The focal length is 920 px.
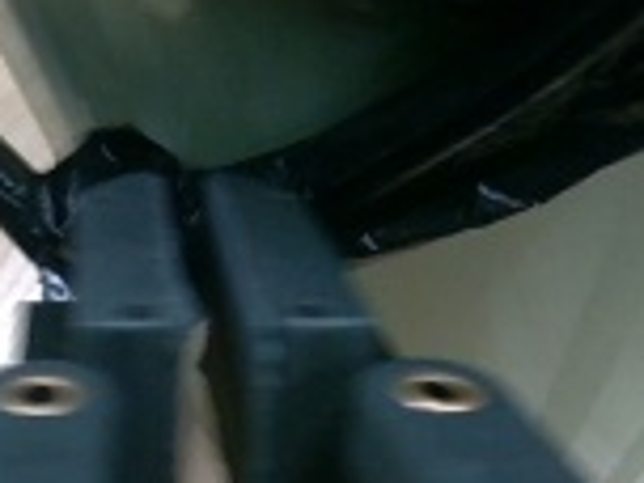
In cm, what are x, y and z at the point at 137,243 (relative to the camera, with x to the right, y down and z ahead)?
(-2.0, 0.0, 9.8)

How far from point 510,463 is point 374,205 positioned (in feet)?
0.163

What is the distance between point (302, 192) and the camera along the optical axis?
0.114 metres

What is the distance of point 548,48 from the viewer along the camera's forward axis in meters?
0.096

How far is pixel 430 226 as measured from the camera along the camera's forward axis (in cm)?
11.5

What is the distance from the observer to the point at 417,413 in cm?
7.6

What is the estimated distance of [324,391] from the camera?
8.4cm

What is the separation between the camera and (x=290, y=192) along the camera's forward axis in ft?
0.370

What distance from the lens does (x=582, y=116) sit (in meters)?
0.104

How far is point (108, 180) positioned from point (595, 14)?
0.060m

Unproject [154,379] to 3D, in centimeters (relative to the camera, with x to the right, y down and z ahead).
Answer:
(-1.5, 1.3, 8.2)

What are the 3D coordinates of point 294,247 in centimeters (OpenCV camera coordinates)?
(-0.3, 0.1, 9.8)

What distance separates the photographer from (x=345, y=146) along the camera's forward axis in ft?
0.365

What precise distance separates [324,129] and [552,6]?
1.19 inches

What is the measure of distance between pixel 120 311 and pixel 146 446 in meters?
0.013

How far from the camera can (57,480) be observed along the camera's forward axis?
63 millimetres
